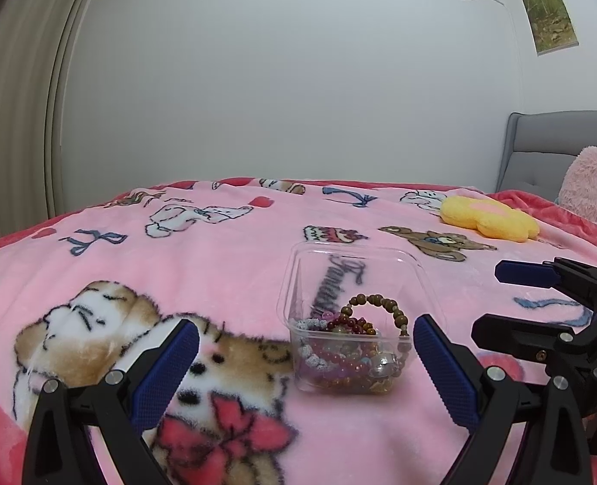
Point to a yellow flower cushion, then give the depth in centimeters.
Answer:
(490, 217), 52.6 centimeters

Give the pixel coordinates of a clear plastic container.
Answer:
[357,269]

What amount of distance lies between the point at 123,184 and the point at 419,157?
1748 millimetres

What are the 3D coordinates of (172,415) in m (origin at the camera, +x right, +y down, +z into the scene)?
(-0.078, 0.105, 0.123)

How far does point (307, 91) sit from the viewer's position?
3.879 ft

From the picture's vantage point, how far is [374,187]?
3.406 feet

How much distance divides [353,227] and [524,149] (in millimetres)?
1406

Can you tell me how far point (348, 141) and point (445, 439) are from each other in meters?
1.320

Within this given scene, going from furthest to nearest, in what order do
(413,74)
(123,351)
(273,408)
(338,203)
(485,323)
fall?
(413,74) > (338,203) > (123,351) > (273,408) > (485,323)

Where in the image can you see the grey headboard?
(570, 148)

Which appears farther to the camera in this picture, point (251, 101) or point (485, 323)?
point (251, 101)

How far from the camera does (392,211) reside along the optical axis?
0.688 meters

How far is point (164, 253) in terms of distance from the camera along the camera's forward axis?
356 mm

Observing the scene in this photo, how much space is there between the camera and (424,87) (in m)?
1.128

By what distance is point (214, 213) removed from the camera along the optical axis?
59.5 centimetres

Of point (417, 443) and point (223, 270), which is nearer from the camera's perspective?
point (417, 443)

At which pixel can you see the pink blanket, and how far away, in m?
(234, 269), 0.323 m

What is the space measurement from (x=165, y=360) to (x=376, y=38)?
1.551m

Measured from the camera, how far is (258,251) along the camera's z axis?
0.381m

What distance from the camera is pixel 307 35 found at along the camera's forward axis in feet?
3.502

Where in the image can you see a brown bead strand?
(380, 301)

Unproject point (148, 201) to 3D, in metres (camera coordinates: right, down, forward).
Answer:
(-0.433, -0.120, 0.672)
